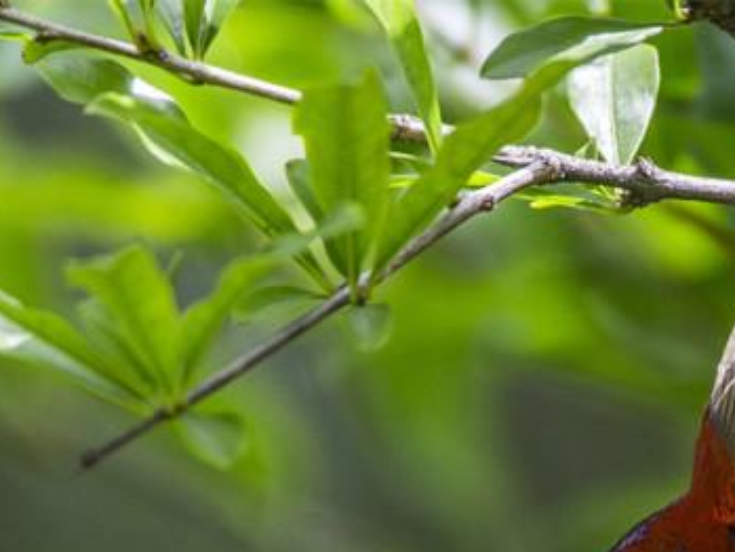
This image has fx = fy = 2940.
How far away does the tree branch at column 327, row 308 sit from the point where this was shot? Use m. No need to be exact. Roughly 0.39 metres.
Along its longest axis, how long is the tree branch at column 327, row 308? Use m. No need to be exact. Roughly 0.07 metres.
